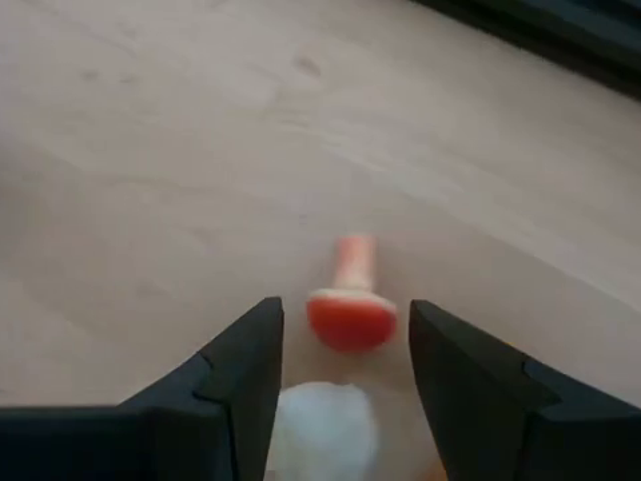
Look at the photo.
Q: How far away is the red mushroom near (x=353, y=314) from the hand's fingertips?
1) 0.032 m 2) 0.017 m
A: 2) 0.017 m
